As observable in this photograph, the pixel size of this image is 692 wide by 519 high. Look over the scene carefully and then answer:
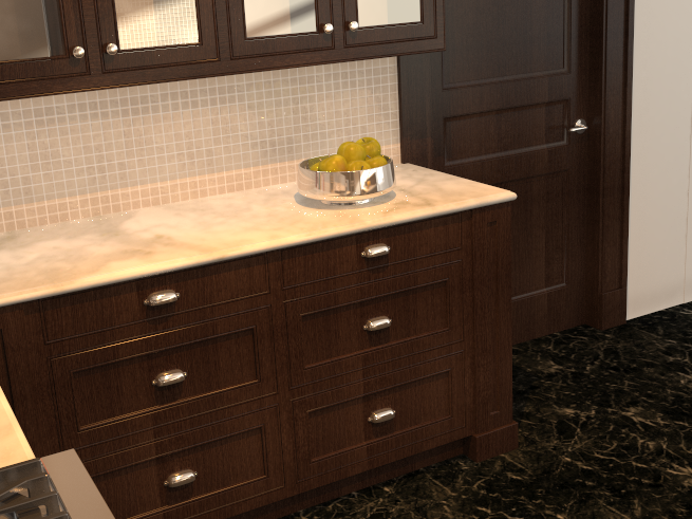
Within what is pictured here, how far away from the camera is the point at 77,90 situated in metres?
2.54

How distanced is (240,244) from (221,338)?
0.27 m

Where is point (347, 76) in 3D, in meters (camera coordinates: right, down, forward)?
(0.00, -0.65, 3.28)

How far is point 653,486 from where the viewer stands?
2986 mm

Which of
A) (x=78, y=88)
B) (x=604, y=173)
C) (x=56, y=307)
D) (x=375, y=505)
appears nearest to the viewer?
(x=56, y=307)

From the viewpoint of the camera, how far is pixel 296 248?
8.70 ft

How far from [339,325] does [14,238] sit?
1003 mm

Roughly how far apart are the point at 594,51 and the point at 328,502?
7.11ft

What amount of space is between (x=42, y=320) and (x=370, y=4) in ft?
4.62

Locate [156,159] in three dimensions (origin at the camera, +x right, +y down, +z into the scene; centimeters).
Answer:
(-62, -33, 301)

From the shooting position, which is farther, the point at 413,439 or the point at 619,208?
the point at 619,208

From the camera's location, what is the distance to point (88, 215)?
2.94m

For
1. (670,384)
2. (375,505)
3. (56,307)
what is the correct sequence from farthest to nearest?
(670,384) → (375,505) → (56,307)

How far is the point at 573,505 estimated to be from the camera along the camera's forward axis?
2906mm

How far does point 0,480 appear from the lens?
1382 mm

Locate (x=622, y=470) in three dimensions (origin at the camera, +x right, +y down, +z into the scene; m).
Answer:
(0.90, 0.68, 3.08)

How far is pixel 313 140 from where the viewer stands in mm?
3278

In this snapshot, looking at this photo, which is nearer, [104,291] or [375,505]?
[104,291]

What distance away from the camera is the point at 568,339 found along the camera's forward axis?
413cm

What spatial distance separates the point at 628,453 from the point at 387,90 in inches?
59.3

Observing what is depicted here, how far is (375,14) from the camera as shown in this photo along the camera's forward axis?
295 cm

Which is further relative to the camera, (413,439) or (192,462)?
(413,439)

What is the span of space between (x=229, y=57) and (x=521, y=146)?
1.57 meters
